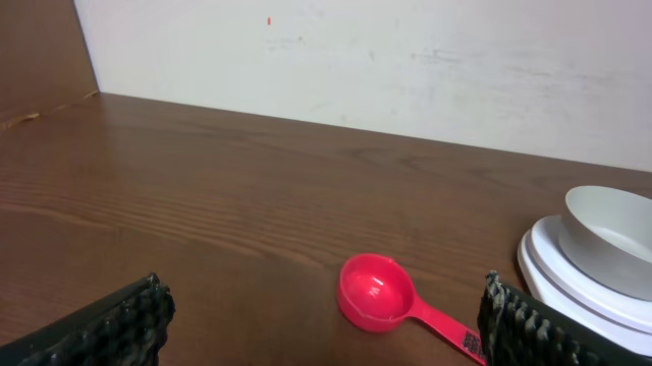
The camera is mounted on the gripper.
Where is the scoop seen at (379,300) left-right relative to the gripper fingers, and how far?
45 millimeters right
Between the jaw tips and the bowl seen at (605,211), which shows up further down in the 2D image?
the jaw tips
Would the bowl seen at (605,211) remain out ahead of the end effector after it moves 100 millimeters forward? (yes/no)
yes
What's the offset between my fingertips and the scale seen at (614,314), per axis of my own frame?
232 millimeters right, 141 millimeters down, 121 millimeters forward
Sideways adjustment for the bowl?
287 millimeters right
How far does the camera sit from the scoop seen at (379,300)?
293 millimeters
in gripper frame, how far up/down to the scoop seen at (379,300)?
150 millimeters down
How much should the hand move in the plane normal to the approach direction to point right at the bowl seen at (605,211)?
287 millimeters right, 104 millimeters down
